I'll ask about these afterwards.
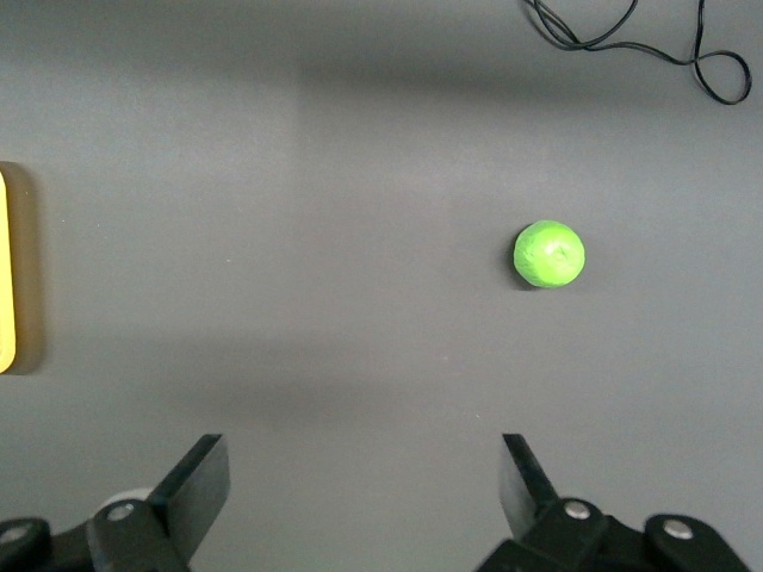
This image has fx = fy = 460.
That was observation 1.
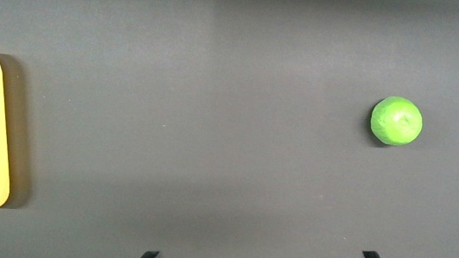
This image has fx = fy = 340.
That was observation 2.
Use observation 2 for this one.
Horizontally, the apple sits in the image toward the right.
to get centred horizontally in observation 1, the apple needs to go left.
